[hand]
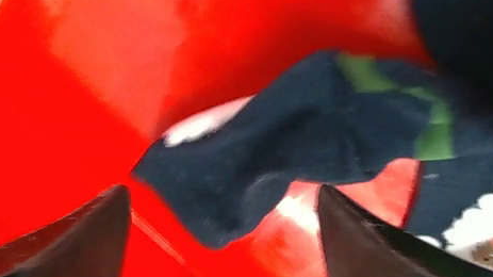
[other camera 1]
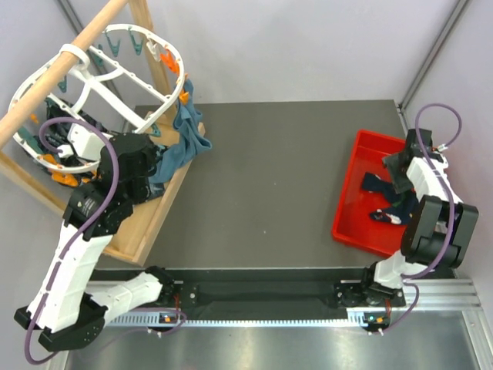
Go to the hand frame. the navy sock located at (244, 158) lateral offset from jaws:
Right by 0.9 centimetres.
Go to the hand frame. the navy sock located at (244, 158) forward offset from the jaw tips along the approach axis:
3.7 centimetres.
